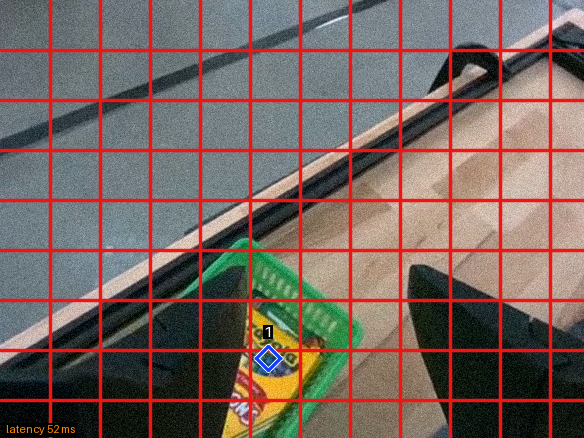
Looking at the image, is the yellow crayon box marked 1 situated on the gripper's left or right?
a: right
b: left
b
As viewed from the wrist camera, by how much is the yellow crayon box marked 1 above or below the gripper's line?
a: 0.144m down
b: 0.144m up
a
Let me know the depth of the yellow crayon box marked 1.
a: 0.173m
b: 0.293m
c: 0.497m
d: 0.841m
b
